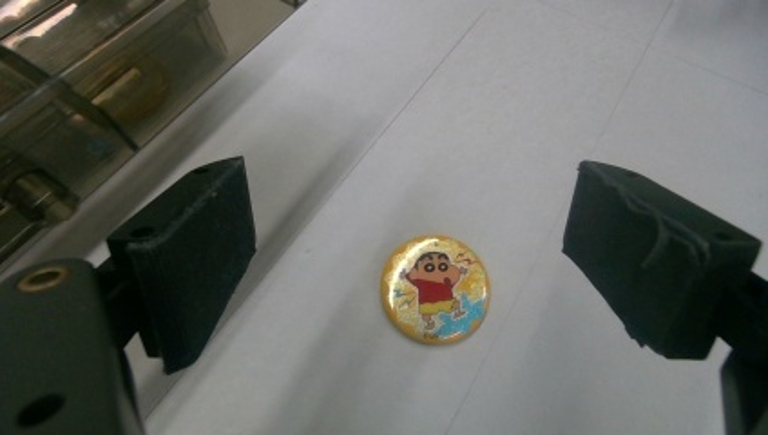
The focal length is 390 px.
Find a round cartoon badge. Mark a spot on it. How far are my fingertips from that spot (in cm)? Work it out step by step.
Where the fingertips would meet: at (401, 200), depth ≈ 10.8 cm
Round cartoon badge: at (435, 287), depth ≈ 15.7 cm
Forward = object depth - fingertip depth = 15.7 - 10.8 = 4.9 cm
Right of the fingertips ≈ 1.6 cm
Down from the fingertips ≈ 3.2 cm
Straight-line distance = sqrt(forward^2 + right^2 + down^2) = sqrt(4.9^2 + 1.6^2 + 3.2^2) = 6.1 cm
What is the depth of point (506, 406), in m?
0.143
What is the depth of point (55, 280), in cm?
6.3
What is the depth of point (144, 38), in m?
0.097
